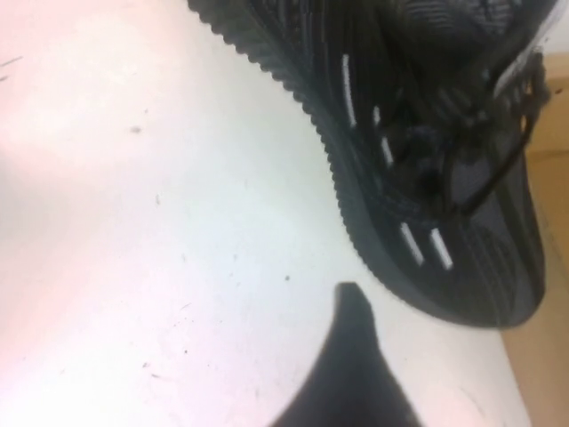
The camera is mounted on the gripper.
Please report the distance between the lens and the spot at x=237, y=228. Roughly is fine. -> I'd say 0.45 meters.
Give me the direct distance from the spot at x=248, y=340 to the spot at x=309, y=201. Roughly is fine. -> About 0.13 meters, straight-line.
What's the depth to the spot at x=248, y=340? Roughly is fine. -> It's 0.41 meters away.
Would the spot at x=309, y=201 be more than 0.8 meters from the camera in this shot? -> No
